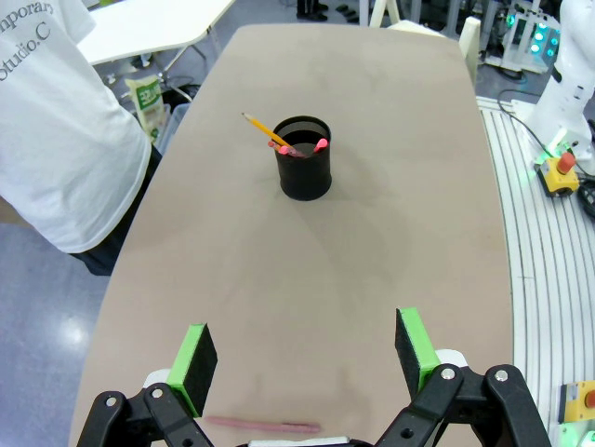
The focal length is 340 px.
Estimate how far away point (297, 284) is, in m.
0.456
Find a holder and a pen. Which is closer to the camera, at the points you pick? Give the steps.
Holder: pixel (304, 169), depth: about 45.5 cm
Pen: pixel (262, 426), depth: about 36.3 cm
Comparison: 36.3 < 45.5
Closer: pen
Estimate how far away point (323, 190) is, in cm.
51.4
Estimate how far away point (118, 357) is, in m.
0.420
